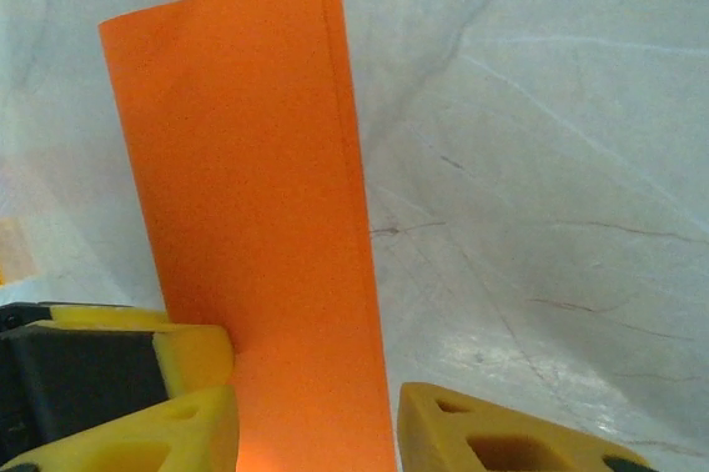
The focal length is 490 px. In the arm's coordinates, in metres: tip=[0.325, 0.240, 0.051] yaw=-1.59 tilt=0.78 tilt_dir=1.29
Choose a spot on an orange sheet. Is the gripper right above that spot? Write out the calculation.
Orange sheet: pixel (230, 75)
Going straight down, the gripper lands at: (428, 336)
Error right in the image: about -0.068 m
Error up in the image: about 0.064 m
Image right, in the arm's axes = (cos(yaw), sin(yaw)) = (cos(-1.59), sin(-1.59)) = (-0.019, -1.000)
Image up, in the arm's axes = (-sin(yaw), cos(yaw)) = (1.000, -0.019)
Move = error right * image right + error up * image up = -0.068 * (-0.019, -1.000) + 0.064 * (1.000, -0.019) = (0.065, 0.067) m
Goal = tip + move = (0.325, 0.240) + (0.065, 0.067) = (0.390, 0.307) m
Length of the move = sqrt(0.065^2 + 0.067^2) = 0.093 m
Lined up (within 0.02 m)? 0.093 >= 0.02, so no
